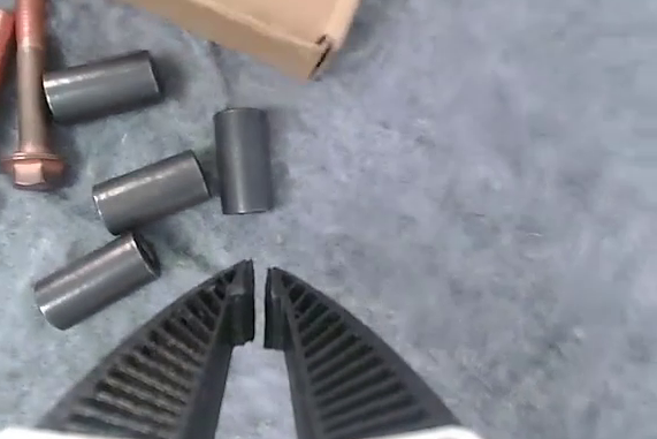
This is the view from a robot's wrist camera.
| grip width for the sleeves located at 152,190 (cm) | 1.7 |
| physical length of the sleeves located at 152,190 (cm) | 3.5 |
